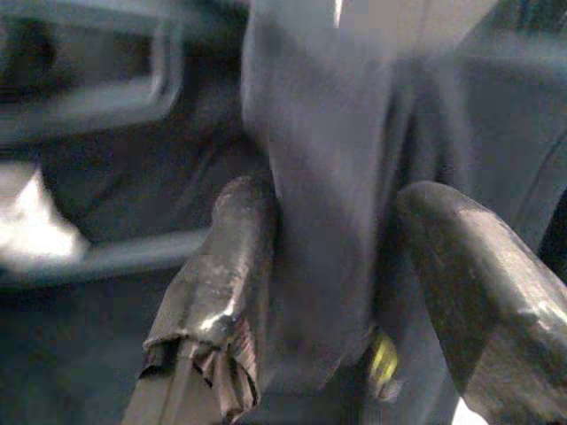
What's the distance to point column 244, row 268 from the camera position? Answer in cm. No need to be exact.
6
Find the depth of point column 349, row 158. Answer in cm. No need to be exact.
9
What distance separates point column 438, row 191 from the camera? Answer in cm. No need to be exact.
8
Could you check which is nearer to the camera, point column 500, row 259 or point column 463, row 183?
point column 500, row 259
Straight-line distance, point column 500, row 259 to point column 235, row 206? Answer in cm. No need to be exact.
5
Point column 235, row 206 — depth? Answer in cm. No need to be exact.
7
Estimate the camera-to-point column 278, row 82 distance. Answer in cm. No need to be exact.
9
